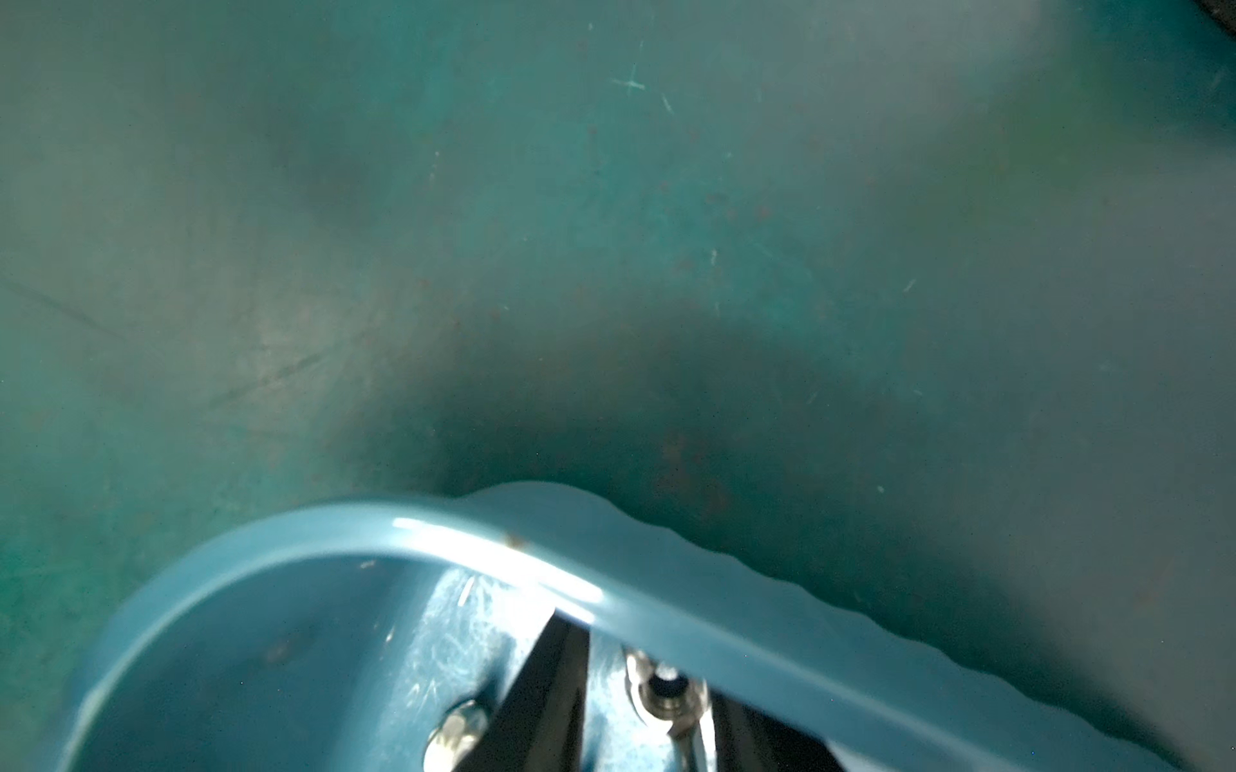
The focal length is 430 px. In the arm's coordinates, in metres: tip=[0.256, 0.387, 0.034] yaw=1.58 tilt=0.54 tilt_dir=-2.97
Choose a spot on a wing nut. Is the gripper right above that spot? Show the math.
Wing nut: at (662, 693)
Where the gripper would land: (643, 591)
Error right in the picture ≈ 0.005 m
Error up in the picture ≈ -0.020 m
Picture right, in the arm's axes = (cos(yaw), sin(yaw)) = (cos(1.58), sin(1.58)) = (-0.009, 1.000)
Picture up, in the arm's axes = (-sin(yaw), cos(yaw)) = (-1.000, -0.009)
Move = error right × picture right + error up × picture up = 0.005 × (-0.009, 1.000) + (-0.020) × (-1.000, -0.009) = (0.020, 0.005) m
New position = tip + move = (0.256, 0.387) + (0.020, 0.005) = (0.276, 0.392) m
Distance to move = √(0.020² + 0.005²) = 0.021 m
Lined up (within 0.02 m)? 0.021 ≥ 0.02, so no
